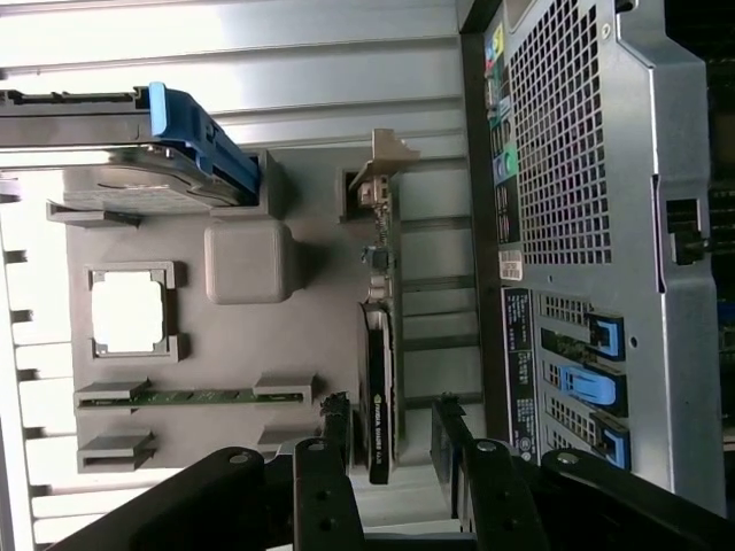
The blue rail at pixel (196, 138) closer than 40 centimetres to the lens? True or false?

true

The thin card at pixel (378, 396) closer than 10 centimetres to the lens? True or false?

false

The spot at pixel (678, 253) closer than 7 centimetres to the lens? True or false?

false

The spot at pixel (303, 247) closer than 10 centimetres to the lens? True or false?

false

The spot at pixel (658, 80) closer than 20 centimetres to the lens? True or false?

true

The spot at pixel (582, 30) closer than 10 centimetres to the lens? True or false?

false

